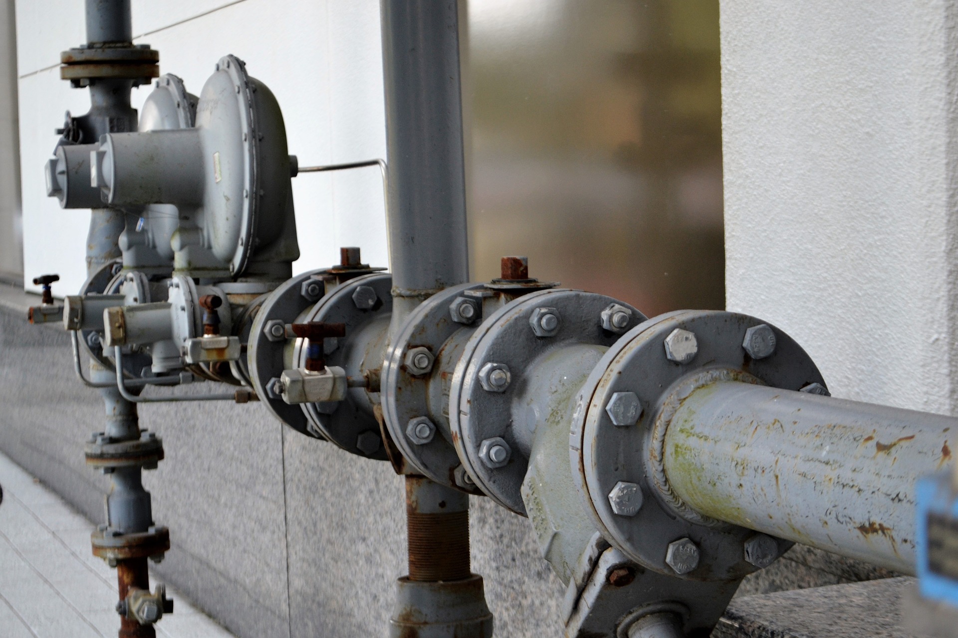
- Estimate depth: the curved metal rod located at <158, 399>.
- 2.55 m
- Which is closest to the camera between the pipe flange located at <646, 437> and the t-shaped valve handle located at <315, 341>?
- the pipe flange
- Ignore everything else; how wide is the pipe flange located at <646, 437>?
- 0.20 m
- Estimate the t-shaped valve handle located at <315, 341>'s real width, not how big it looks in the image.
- 0.06 m
